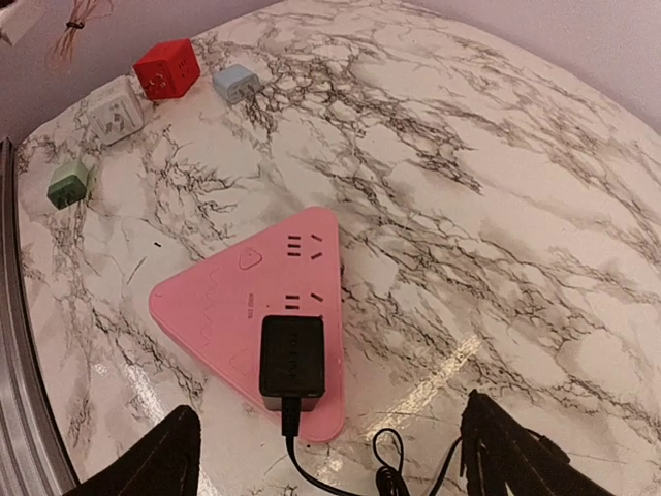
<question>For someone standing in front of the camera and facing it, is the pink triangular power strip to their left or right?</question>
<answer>right</answer>
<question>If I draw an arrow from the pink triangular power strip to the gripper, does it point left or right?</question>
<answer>right</answer>
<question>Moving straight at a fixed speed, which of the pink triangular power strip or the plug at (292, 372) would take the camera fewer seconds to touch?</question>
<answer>the plug</answer>
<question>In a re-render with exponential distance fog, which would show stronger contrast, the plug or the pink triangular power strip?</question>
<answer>the plug</answer>
